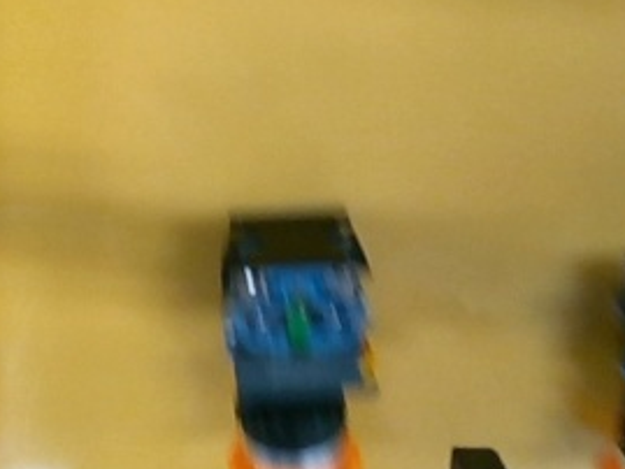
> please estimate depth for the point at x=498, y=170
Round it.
approx. 25 cm
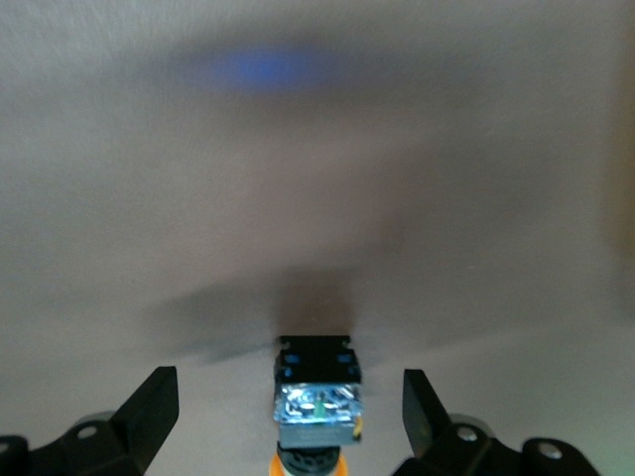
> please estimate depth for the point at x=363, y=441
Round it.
approx. 21 cm
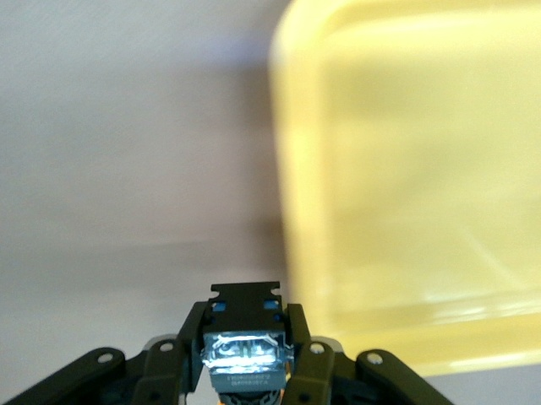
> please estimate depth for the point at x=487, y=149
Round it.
approx. 20 cm
